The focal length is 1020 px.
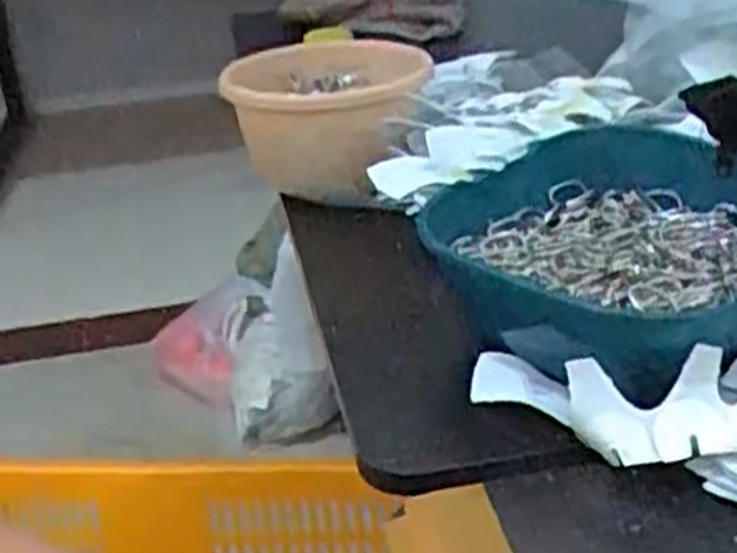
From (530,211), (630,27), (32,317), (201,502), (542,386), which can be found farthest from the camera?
(32,317)

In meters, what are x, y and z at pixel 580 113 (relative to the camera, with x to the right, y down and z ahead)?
(0.160, -0.123, 0.772)

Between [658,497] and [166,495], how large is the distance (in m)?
0.499

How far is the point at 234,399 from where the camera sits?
1594 millimetres

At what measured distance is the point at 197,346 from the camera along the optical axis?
5.390 feet

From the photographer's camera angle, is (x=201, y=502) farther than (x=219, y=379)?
No

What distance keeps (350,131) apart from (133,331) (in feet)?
4.464

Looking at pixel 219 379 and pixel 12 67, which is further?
pixel 12 67

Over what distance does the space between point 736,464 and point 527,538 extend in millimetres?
106

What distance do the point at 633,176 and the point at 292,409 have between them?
1.022 meters

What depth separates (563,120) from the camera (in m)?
0.785

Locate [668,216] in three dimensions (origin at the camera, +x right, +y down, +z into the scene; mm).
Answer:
(190, -38, 651)

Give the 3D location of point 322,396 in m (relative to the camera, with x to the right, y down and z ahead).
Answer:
(-0.071, 0.183, 1.564)

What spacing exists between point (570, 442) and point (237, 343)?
111.6 cm

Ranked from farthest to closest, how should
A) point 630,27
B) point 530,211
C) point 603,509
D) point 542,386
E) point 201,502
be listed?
1. point 630,27
2. point 201,502
3. point 530,211
4. point 542,386
5. point 603,509

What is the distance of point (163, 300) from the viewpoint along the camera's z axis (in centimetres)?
217.0

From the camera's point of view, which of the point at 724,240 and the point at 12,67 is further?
the point at 12,67

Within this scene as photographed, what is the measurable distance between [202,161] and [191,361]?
31.90 inches

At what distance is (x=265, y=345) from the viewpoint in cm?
156.9

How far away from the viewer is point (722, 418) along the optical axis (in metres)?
0.496

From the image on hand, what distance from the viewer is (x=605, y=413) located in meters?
0.510

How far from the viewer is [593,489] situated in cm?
50.5

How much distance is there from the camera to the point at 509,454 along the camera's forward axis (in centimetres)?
54.3
